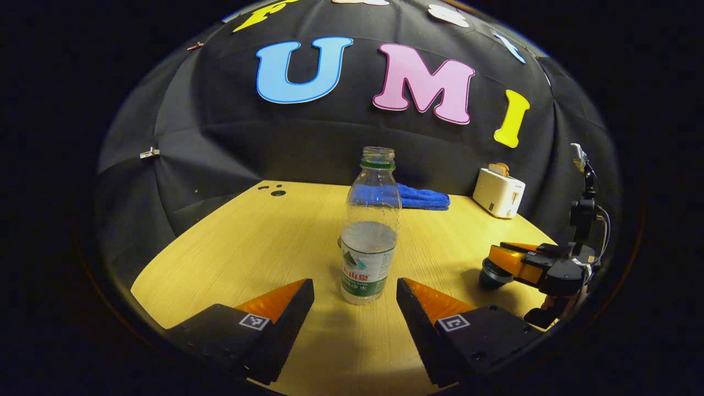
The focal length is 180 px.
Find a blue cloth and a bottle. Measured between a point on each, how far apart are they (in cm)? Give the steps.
Blue cloth: pixel (429, 199), depth ~ 55.3 cm
Bottle: pixel (372, 213), depth ~ 15.7 cm
Gap across the image ~ 24.3 cm
Depth gap = 55.3 - 15.7 = 39.6 cm
Straight-line distance = sqrt(gap across the image**2 + depth gap**2) = sqrt(24.3**2 + 39.6**2) = 46.5 cm
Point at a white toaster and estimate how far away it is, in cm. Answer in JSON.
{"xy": [499, 190], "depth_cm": 48.2}
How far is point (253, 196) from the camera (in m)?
0.541
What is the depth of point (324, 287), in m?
0.243
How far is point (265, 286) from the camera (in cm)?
22.5
